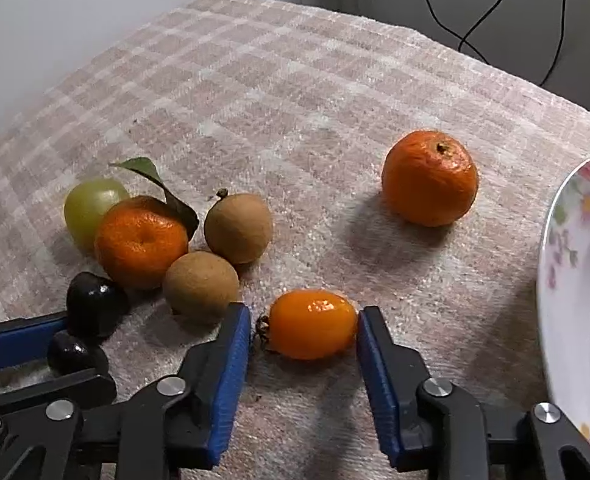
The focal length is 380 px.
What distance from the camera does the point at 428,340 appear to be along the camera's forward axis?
0.406ft

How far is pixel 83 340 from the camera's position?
4.64 inches

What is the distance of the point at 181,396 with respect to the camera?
2.98 inches

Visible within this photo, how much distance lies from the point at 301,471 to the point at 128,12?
41.7 cm

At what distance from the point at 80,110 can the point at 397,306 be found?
25.1cm

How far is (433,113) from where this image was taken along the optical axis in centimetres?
19.2

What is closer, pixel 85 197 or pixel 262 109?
pixel 85 197

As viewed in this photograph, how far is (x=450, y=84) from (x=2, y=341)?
0.271m

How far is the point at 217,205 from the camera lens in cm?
13.4

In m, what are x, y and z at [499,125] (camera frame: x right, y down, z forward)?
(0.115, -0.063, 0.182)

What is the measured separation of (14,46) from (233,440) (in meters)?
0.365

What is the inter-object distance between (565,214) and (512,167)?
62 mm

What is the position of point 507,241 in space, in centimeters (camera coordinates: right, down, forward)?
(9.0, 0.2, 14.2)

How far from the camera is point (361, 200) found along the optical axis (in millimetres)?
162

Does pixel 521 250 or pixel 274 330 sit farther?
pixel 521 250

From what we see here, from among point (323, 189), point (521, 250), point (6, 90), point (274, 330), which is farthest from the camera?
point (6, 90)

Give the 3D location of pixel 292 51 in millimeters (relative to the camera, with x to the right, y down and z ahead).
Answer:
(-2, -133, 242)

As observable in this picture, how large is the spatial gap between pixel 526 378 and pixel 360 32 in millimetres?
252

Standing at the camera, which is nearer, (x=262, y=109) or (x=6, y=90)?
(x=262, y=109)

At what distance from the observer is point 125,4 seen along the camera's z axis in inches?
12.09

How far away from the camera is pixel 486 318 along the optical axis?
0.409 ft

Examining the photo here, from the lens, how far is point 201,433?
0.069 meters

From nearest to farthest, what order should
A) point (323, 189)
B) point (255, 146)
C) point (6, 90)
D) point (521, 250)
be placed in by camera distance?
point (521, 250), point (323, 189), point (255, 146), point (6, 90)
